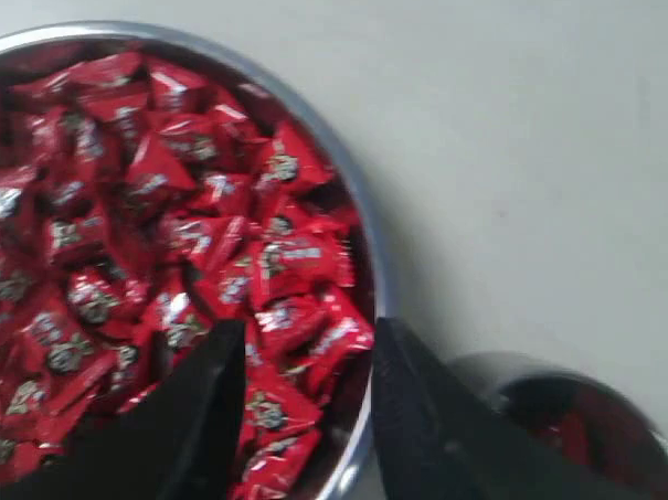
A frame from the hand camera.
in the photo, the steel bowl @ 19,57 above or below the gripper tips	above
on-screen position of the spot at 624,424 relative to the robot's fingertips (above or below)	below
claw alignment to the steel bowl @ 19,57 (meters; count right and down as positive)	[-0.123, -0.052]
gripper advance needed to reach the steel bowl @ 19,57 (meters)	0.142
